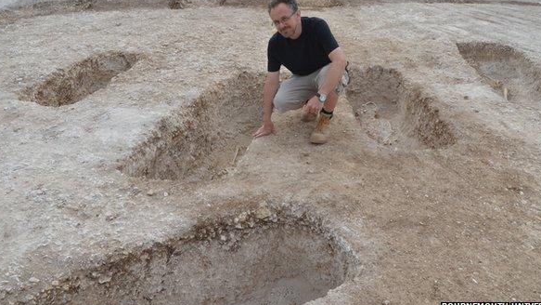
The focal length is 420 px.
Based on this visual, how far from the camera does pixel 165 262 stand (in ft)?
13.5

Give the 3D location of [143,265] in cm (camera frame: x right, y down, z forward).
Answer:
(-121, 107, 401)

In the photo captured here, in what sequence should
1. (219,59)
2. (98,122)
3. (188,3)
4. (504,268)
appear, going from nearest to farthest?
(504,268), (98,122), (219,59), (188,3)

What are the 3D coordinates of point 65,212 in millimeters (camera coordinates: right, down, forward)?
(-2058, 601, 4260)

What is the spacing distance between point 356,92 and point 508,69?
3275mm

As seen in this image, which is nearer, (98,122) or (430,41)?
(98,122)

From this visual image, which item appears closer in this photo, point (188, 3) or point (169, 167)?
point (169, 167)

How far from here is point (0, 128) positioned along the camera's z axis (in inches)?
219

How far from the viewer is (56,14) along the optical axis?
992 centimetres

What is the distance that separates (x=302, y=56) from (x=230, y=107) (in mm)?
2045

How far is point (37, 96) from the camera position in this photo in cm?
662

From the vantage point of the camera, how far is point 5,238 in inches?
156

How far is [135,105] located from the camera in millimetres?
6024

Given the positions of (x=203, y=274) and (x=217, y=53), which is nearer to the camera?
(x=203, y=274)

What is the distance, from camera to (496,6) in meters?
11.5

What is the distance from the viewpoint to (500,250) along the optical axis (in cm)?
386

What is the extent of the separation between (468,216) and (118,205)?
3590 millimetres

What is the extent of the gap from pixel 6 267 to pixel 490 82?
7928 millimetres

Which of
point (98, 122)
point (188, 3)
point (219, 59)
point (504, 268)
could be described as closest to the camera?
point (504, 268)

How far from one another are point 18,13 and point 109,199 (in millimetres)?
8052

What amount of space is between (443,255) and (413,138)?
3.01 metres

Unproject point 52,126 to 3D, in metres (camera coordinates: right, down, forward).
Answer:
(-2.86, -0.33, 5.56)

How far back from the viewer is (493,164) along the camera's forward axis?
5.01 m
